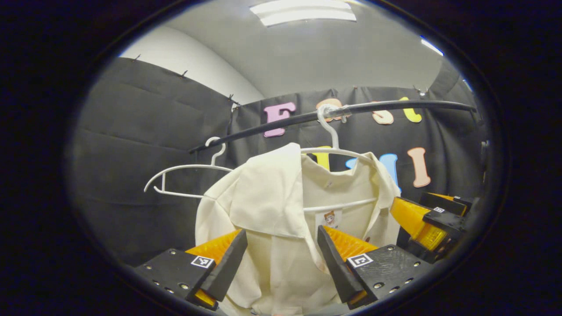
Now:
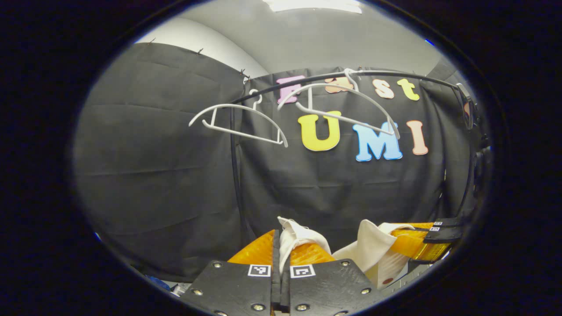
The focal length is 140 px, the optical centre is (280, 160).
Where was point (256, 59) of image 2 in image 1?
[249, 80]
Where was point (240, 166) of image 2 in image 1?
hidden
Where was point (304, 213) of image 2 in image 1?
hidden
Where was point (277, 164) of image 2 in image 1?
hidden
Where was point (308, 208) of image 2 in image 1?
hidden
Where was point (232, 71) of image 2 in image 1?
[219, 97]
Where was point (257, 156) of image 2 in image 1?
hidden
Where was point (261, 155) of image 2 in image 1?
hidden
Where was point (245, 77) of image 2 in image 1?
[233, 103]
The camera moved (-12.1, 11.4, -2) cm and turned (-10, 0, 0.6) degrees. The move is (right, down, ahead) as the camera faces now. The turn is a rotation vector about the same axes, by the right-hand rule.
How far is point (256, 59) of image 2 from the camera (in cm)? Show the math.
In image 1: (249, 80)
Lens distortion: too large to triangulate
Depth ≈ 217.9 cm
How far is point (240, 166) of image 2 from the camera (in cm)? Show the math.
In image 1: hidden, so can't triangulate
Depth ≈ 112.4 cm
